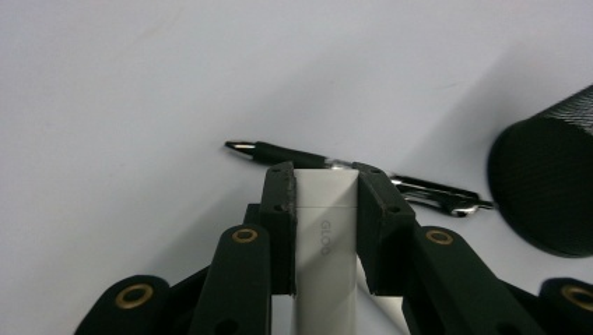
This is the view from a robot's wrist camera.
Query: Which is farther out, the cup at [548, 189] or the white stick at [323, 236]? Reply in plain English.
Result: The cup is further away.
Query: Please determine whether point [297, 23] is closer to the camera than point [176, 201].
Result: Nope.
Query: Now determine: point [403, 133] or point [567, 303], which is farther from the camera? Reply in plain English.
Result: Farther: point [403, 133]
